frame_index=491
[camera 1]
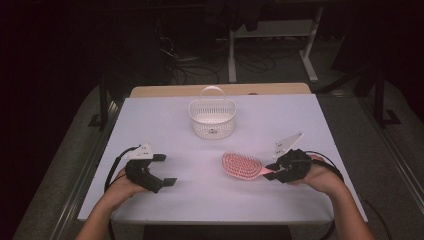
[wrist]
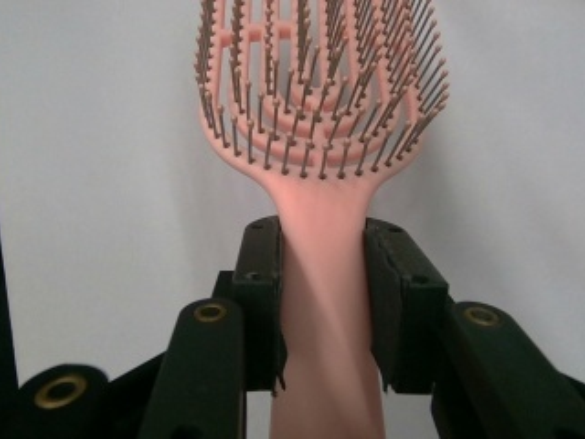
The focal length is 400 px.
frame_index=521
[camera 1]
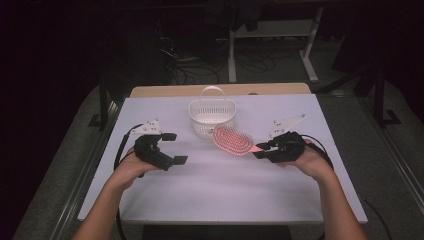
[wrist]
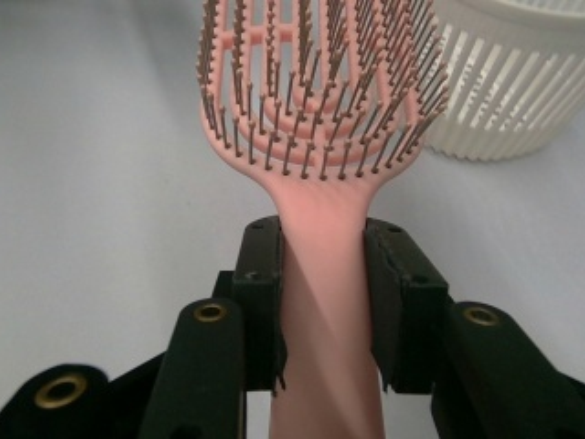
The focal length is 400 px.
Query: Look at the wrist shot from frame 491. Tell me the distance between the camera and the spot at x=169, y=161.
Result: Somewhere near 17.5 cm.
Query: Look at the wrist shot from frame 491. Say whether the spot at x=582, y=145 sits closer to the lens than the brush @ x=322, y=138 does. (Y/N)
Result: N
